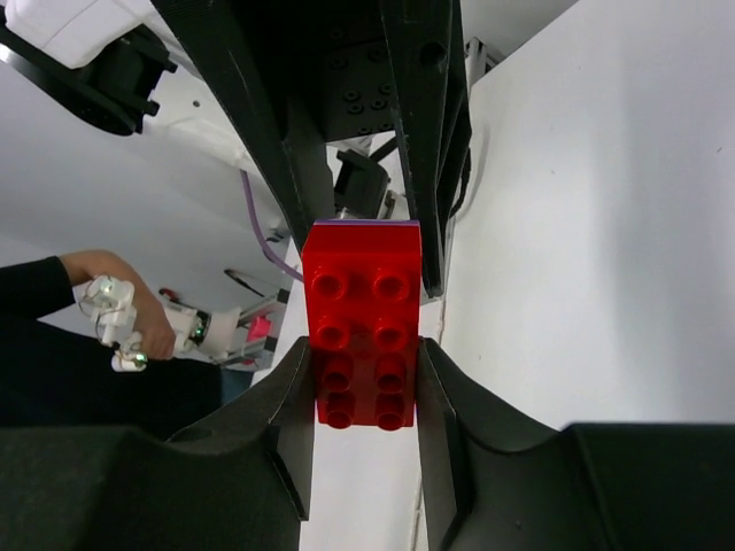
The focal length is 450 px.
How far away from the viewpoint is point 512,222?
0.48m

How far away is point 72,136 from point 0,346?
573 mm

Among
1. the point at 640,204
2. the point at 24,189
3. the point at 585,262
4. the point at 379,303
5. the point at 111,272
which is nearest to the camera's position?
the point at 379,303

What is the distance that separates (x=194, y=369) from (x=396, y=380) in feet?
3.58

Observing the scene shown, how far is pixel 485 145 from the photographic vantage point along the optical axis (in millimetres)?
580

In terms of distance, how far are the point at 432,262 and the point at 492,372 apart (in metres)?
0.30

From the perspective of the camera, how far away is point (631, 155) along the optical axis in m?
0.39

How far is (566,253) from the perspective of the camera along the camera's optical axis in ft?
1.34

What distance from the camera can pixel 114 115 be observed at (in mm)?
393

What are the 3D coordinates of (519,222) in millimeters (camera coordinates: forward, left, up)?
(476, -152, 62)

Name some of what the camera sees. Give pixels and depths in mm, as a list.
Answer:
- red brick (363,327): 128 mm

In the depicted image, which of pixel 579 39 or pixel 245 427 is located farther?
pixel 579 39

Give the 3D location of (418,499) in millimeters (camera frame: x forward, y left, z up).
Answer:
(452, -43, -220)

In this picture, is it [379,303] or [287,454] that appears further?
[379,303]

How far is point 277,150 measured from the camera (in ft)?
0.49

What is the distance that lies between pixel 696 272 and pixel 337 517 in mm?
469

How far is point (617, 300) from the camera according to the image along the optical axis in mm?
352

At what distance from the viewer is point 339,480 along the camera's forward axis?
0.58 m
